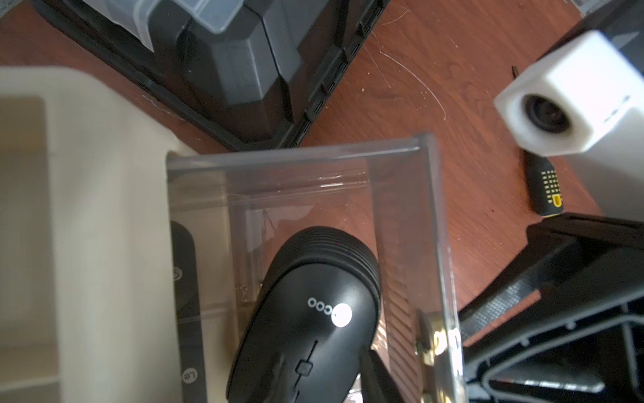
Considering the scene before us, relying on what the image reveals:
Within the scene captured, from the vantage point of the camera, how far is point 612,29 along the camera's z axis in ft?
0.28

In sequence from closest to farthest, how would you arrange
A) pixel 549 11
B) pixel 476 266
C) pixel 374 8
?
pixel 374 8 < pixel 476 266 < pixel 549 11

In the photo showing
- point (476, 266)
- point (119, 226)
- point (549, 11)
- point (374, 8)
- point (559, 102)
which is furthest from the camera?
point (549, 11)

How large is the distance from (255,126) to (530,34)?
416 mm

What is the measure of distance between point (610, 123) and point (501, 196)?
289 millimetres

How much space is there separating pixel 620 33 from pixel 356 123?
0.823 feet

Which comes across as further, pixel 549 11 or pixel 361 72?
pixel 549 11

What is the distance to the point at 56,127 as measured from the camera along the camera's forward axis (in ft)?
0.20

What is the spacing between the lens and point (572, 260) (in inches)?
4.56

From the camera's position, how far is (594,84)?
0.09 meters

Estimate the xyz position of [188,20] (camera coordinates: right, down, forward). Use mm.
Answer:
(-66, -84, 134)

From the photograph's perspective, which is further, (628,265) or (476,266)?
(476,266)

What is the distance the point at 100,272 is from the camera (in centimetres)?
6.2

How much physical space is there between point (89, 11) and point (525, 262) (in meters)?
0.27

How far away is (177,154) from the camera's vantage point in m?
0.09

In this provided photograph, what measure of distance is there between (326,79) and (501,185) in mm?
271

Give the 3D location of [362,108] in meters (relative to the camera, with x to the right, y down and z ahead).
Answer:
(0.050, -0.108, 0.330)

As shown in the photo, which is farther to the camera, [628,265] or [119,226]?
[628,265]

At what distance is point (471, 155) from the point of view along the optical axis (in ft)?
1.11

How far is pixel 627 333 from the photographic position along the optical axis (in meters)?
0.09

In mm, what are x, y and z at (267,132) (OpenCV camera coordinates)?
(-39, -46, 189)

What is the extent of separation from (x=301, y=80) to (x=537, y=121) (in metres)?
0.13

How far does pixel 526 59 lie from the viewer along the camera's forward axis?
1.180ft
